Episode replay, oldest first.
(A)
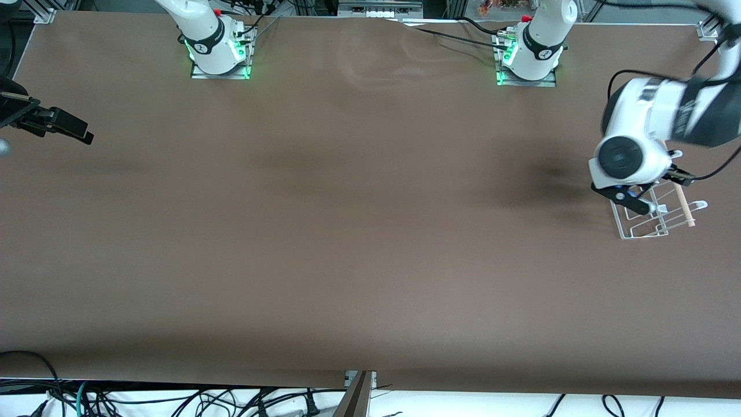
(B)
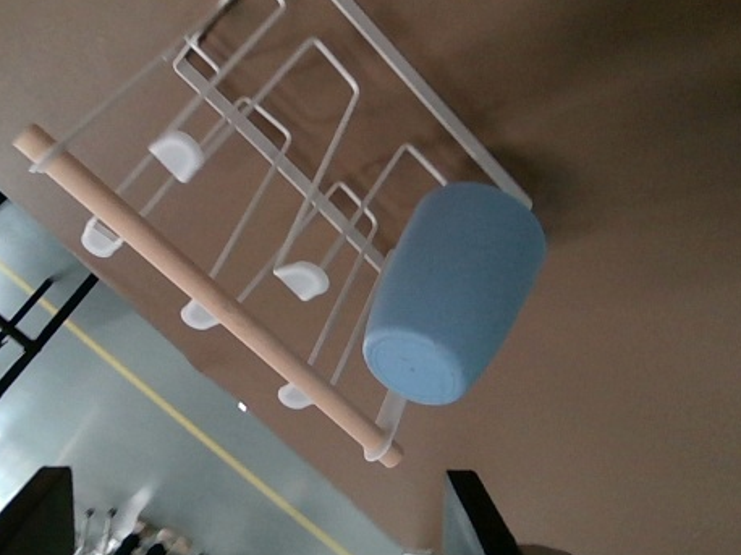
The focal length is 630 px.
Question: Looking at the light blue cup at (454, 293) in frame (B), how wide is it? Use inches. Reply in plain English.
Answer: The width across the light blue cup at (454, 293) in frame (B) works out to 2.7 inches.

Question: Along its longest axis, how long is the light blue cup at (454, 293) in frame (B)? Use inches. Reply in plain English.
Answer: The longest side of the light blue cup at (454, 293) in frame (B) is approximately 4.5 inches.

